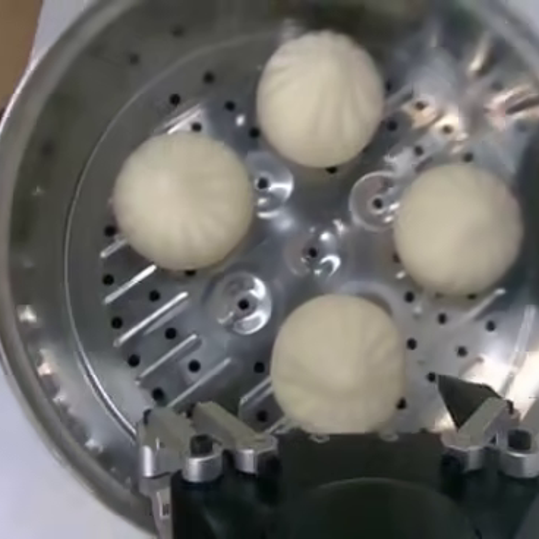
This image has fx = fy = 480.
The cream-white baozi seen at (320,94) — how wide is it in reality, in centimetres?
7.2 centimetres

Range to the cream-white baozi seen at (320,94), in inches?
10.1 inches

